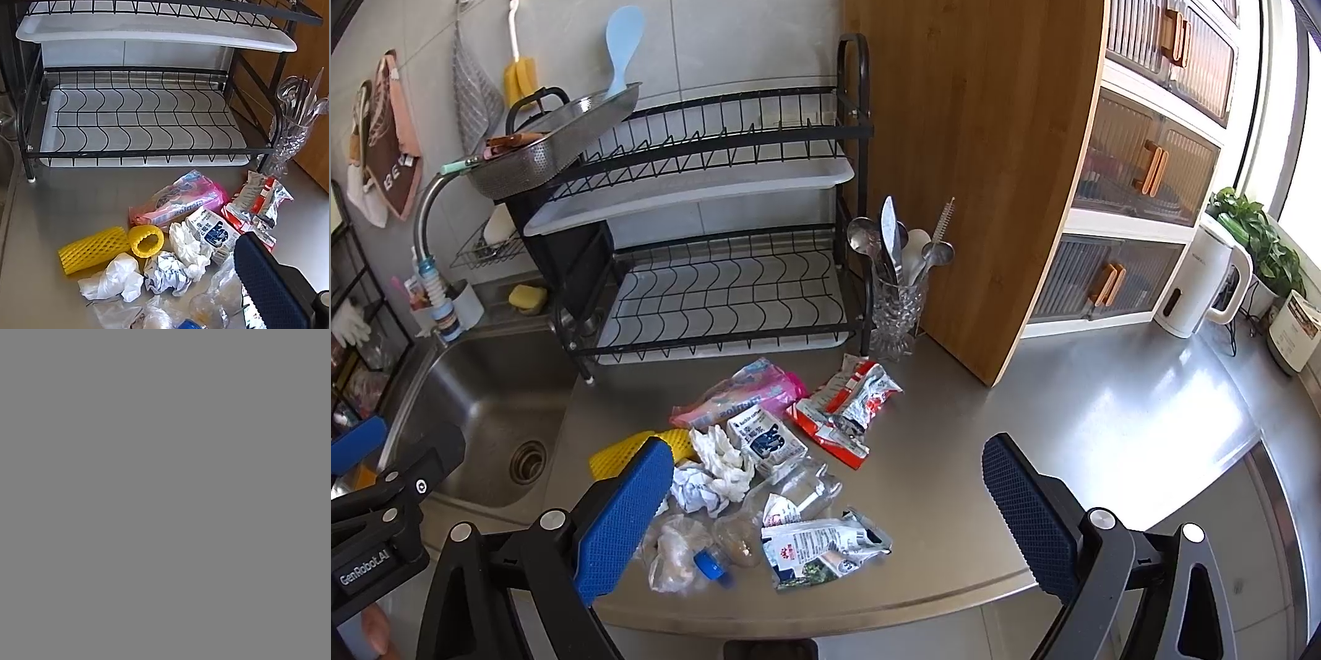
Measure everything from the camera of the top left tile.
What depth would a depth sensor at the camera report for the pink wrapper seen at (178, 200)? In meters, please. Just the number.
0.454
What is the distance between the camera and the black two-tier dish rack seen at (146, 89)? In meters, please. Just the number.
0.640
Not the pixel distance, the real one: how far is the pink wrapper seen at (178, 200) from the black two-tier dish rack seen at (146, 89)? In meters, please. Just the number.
0.290
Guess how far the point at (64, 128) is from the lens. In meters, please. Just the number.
0.521
